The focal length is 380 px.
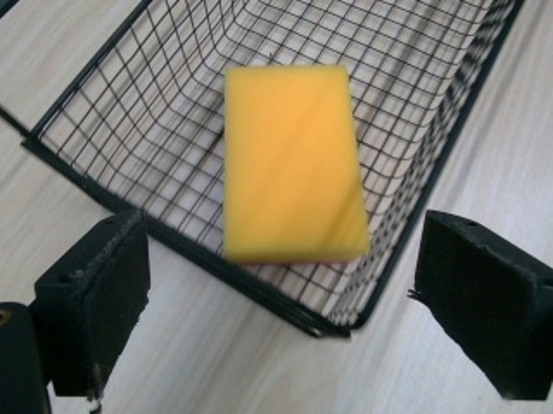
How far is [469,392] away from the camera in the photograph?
191 millimetres

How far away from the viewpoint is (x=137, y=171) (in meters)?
0.222

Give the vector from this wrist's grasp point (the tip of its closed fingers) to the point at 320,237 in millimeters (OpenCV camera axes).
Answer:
(19, 7, 64)

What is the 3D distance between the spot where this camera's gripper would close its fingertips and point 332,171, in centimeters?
8.3

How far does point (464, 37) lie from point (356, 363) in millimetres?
222

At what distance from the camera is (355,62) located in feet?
0.821

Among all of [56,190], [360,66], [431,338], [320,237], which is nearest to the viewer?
[320,237]

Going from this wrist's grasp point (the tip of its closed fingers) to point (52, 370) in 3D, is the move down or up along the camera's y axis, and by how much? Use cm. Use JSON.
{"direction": "down", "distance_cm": 2.2}

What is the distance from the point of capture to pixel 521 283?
0.069 m

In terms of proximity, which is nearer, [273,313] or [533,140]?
[273,313]

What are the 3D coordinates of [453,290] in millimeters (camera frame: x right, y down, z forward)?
(40, 19, 87)

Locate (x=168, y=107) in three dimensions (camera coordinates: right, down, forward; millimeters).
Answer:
(-69, -64, 236)

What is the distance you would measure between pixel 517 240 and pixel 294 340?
136 mm

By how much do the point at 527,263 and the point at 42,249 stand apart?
227 millimetres

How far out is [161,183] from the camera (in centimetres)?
22.0

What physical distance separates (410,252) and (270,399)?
10.8 centimetres

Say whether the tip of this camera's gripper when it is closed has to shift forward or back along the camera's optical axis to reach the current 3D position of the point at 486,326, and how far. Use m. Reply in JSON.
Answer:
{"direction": "back", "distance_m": 0.036}

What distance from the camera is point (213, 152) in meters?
0.227

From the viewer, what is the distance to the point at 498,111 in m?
0.242

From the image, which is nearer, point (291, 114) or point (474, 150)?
point (291, 114)

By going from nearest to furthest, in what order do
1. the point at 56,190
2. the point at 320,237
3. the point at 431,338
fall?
the point at 320,237 < the point at 431,338 < the point at 56,190

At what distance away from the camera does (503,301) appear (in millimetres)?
74

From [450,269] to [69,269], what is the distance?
0.080 metres

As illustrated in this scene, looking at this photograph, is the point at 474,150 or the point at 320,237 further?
the point at 474,150

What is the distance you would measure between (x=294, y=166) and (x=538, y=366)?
133mm

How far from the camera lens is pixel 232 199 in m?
0.182

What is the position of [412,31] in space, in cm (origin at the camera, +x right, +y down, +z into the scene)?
(9.1, -11.9, 26.0)
